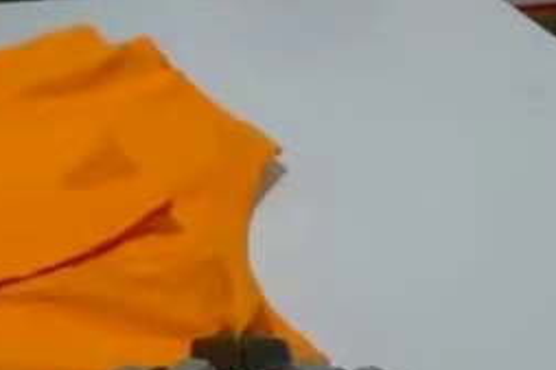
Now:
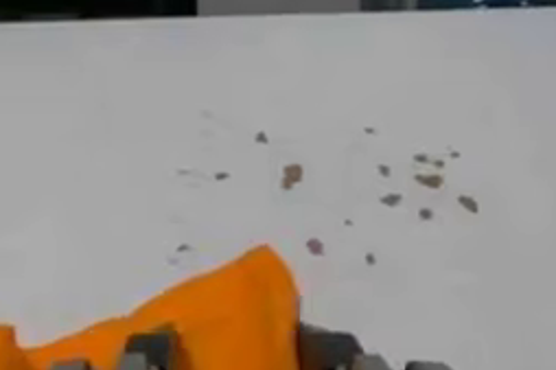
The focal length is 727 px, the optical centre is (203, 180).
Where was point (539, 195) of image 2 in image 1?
[205, 56]
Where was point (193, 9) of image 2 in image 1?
hidden
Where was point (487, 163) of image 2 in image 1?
[181, 46]
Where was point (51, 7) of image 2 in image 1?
out of view
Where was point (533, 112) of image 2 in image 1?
[214, 27]
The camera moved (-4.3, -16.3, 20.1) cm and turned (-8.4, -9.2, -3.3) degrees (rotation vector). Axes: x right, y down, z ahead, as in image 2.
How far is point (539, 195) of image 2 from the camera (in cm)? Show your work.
Same point in image 1: (205, 56)
Lens distortion: small
Without the rotation = (205, 56) rotated by (8.4, 9.2, 3.3) degrees = (336, -56)
Parallax in y = -56 - 195 = -251 px
Pixels from centre = -56 - 180 = -236 px
Depth = (focal length · move down - pixels from centre · move ahead) / parallax = (727 · (-16.3) - (-236) · 20.1) / (-251) = (-11850.1 - (-4743.6)) / (-251) = -7106.5 / (-251) = 28.3 cm
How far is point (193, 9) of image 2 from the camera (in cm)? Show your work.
Same point in image 1: hidden, so can't triangulate
Estimated depth ≈ 152.2 cm
